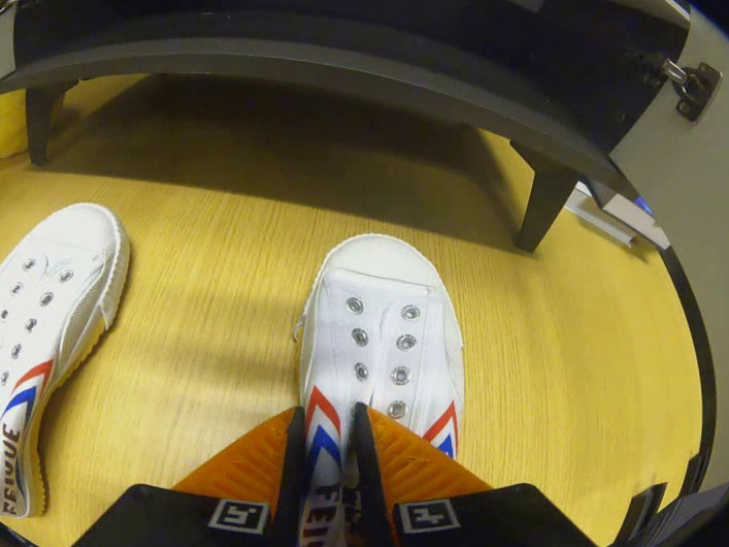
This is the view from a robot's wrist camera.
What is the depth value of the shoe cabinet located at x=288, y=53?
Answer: About 4.8 inches.
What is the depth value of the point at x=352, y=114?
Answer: About 12.3 inches.
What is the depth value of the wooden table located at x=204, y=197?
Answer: About 7.7 inches.
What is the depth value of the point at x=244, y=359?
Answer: About 5.8 inches.
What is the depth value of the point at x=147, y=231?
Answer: About 6.6 inches.
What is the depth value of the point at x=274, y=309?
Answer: About 6.6 inches.
